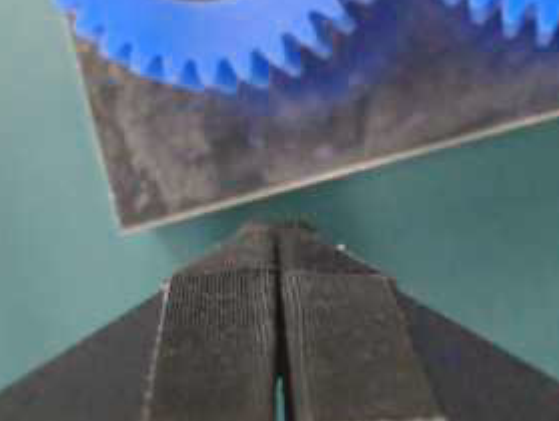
- What's the camera depth reading for the spot at (459, 197), in millimetres? A rough figure will do. Just the number.
= 287
- How far from the camera would you say the spot at (91, 279) is, in millimetres? A rough figure will do. Just the number.
= 301
- How far does the camera sit from the spot at (407, 177), in millimetres? A rough figure will do. Just the number.
= 289
- Please tell me the depth of the spot at (105, 221) as seen from the camera. (Unit: millimetres) A rough figure will do. Just the number.
= 300
